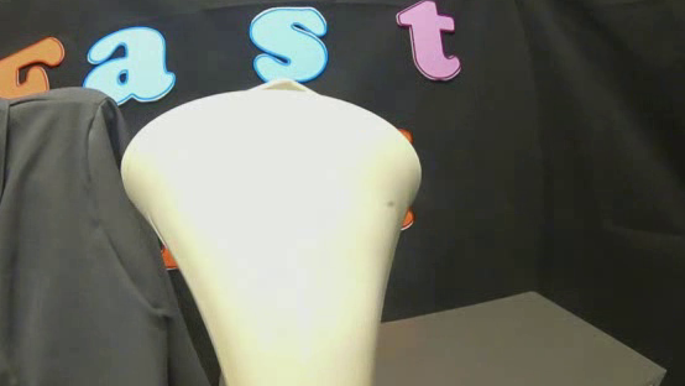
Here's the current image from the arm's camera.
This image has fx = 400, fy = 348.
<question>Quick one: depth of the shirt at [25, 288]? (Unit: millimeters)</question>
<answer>~270 millimeters</answer>
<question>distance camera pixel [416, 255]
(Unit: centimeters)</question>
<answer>~121.5 centimeters</answer>
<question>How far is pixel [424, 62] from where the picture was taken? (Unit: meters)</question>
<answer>~1.165 meters</answer>
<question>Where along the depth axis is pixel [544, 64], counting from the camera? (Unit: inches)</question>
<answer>~47.7 inches</answer>
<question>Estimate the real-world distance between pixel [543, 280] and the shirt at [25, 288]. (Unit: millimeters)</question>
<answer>~1526 millimeters</answer>
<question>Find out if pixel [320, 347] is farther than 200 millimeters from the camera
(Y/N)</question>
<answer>N</answer>
